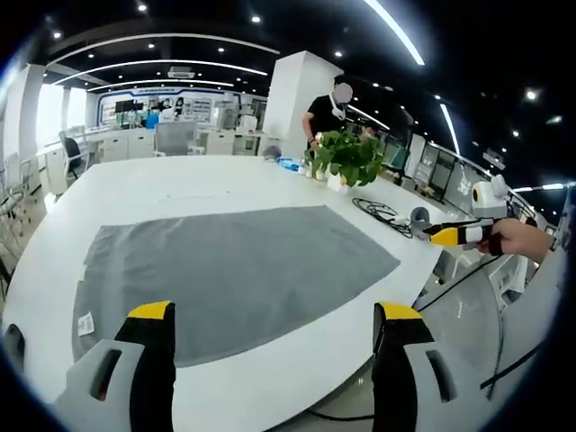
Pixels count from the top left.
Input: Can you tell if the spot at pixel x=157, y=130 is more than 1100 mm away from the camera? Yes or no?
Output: yes
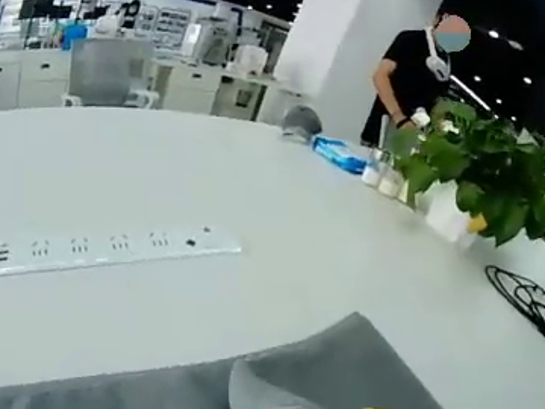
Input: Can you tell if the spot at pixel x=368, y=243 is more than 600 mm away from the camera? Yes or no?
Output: no
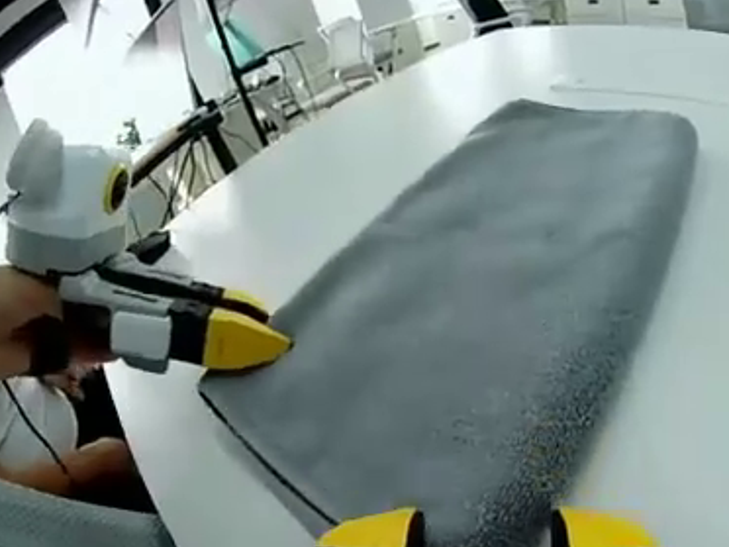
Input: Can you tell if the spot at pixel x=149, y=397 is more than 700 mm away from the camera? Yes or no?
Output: no
